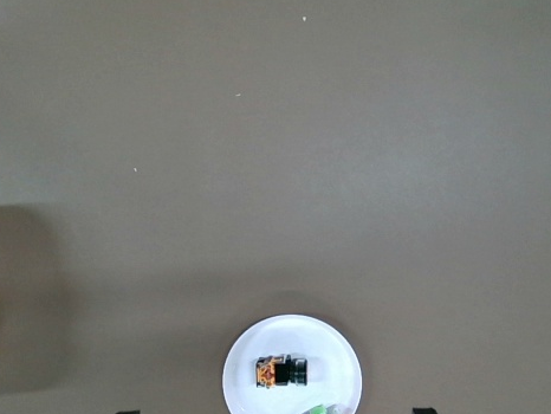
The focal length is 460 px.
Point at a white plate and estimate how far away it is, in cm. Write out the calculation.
Location: (260, 409)
Endpoints: (225, 395), (359, 364)
Size in the image = √((359 - 225)² + (395 - 364)²) = 138 px
Physical size ≈ 18.3 cm
Depth = focal length × physical size / size in the image = 460 × 18.3 / 138 = 61.0 cm
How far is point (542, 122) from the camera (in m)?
0.586
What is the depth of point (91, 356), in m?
0.625
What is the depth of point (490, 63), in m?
0.582
